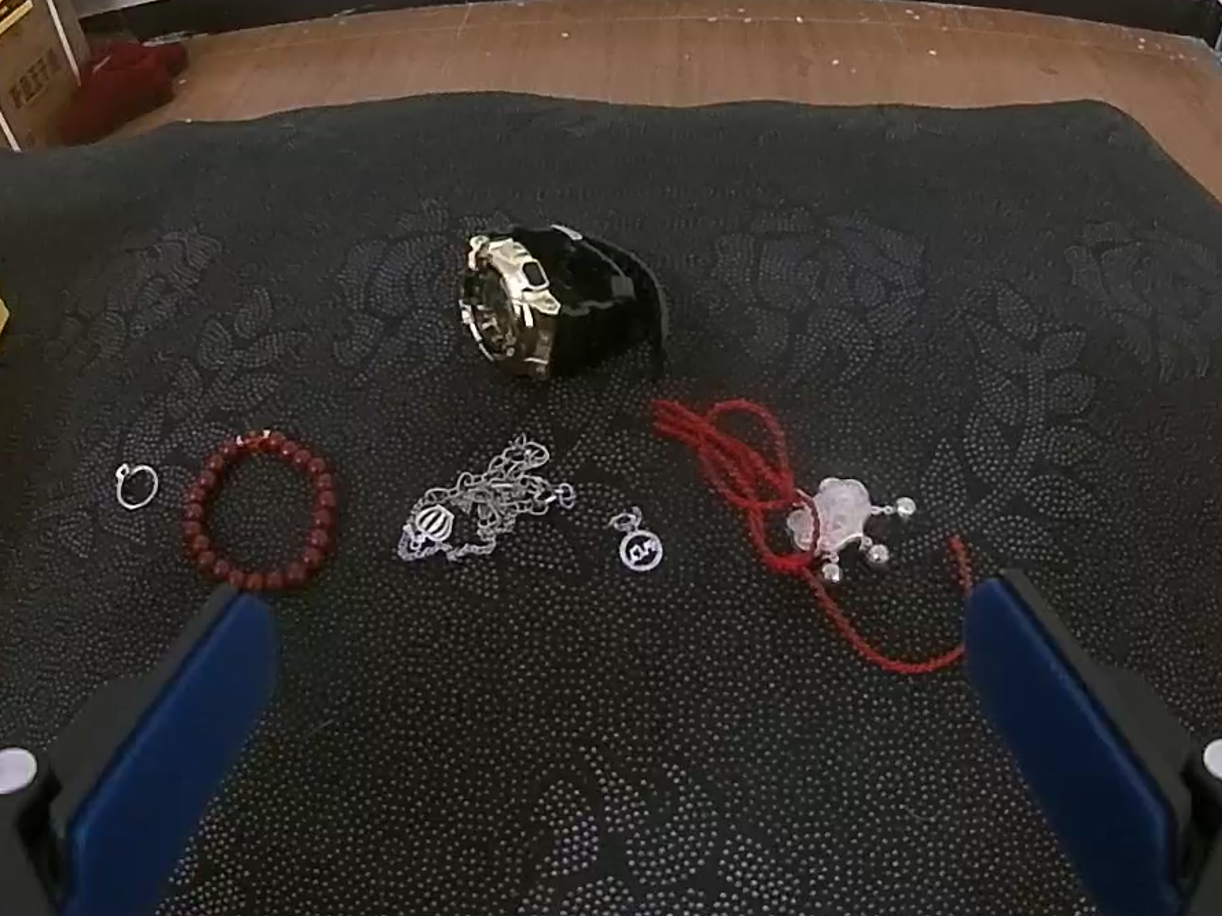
If the photo were rotated 180 degrees, which side of the watch would the silver pendant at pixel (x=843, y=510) be on, left or right? left
With only rightward moves allowed in the camera's view, which of the silver pendant or the watch should be moved to close the gap between them? the watch
Cropping in from just one edge, from which edge, top or bottom, would the silver pendant survive longer than the watch? top
